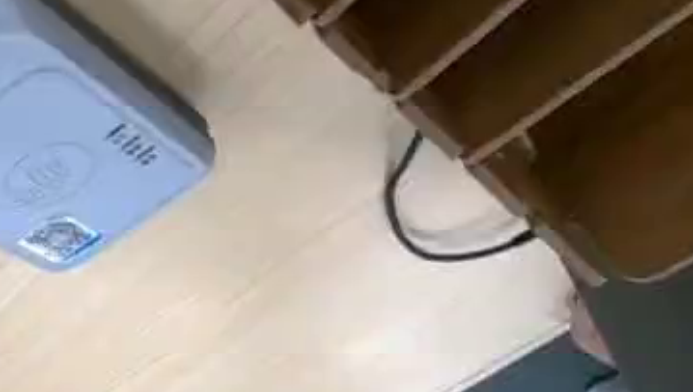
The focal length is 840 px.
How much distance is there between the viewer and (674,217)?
0.760 ft

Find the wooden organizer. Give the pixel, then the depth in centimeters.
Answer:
(614, 10), 20.6 centimeters

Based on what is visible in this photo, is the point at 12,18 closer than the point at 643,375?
Yes

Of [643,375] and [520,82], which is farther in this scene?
[643,375]

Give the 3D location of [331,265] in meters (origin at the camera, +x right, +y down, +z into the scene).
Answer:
(-0.010, 0.038, 0.452)

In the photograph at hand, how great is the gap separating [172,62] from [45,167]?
6.2cm

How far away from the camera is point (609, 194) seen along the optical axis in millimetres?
244

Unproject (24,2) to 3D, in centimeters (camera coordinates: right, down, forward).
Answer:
(-9.1, -5.5, 23.2)

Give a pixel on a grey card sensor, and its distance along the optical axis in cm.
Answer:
[2, 130], 25.4 cm

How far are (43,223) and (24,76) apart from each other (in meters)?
0.071

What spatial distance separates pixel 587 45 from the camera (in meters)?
0.207

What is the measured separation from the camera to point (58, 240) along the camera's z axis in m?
0.305

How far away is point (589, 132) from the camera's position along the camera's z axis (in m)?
0.255

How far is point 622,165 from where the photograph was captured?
0.807 feet

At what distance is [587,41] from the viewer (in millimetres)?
207

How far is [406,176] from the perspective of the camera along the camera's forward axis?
42.1 centimetres

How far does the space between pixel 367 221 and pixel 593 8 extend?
0.777ft

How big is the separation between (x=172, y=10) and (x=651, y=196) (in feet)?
0.529
